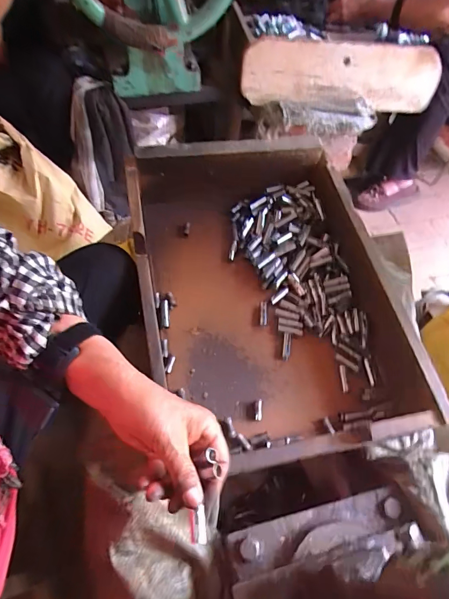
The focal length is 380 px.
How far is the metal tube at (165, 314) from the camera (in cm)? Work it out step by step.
Edge pixels: (164, 299), (165, 329)
True span ≈ 4.4 cm
Apparent span = √((165 − 164)² + (329 − 299)²) = 30 px
Distance from the camera = focal length × true span / apparent span = 380 × 4.4 / 30 = 55.7 cm
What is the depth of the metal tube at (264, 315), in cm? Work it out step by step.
Edge pixels: (263, 301), (263, 326)
True span ≈ 3.8 cm
Apparent span = 326 − 301 = 25 px
Distance from the camera = focal length × true span / apparent span = 380 × 3.8 / 25 = 57.8 cm
